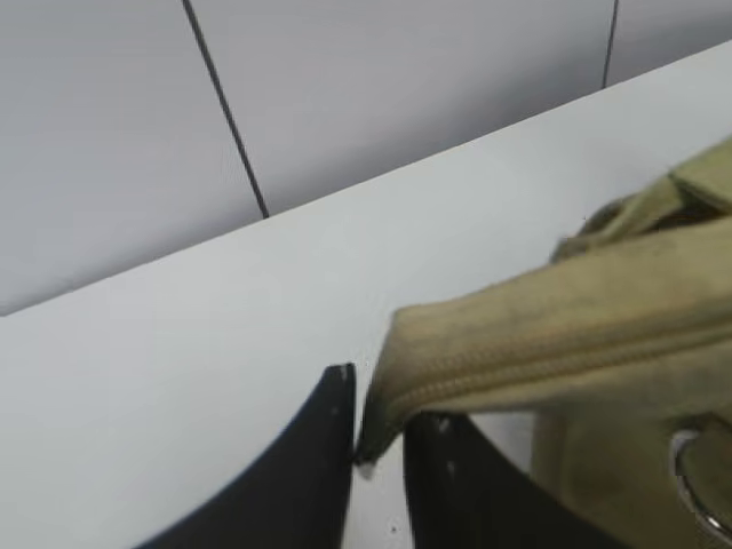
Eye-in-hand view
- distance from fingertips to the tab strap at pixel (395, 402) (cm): 2.5
